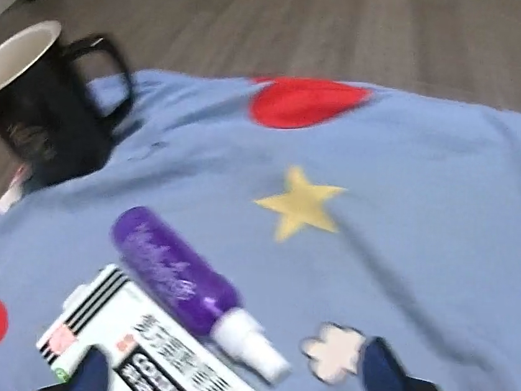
In image terms, the vertical direction the mug must move to reach the bottle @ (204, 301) is down.
With the bottle as the reference, the mug lies to the left in the picture.
